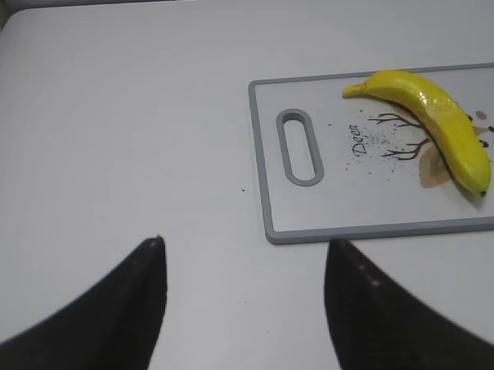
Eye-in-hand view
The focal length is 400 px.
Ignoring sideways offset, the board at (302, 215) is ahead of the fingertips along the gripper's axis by twenty-four centimetres.
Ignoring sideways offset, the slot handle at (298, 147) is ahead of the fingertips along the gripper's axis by thirty-two centimetres.
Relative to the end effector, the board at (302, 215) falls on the right.
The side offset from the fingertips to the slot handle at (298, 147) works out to six centimetres to the right.
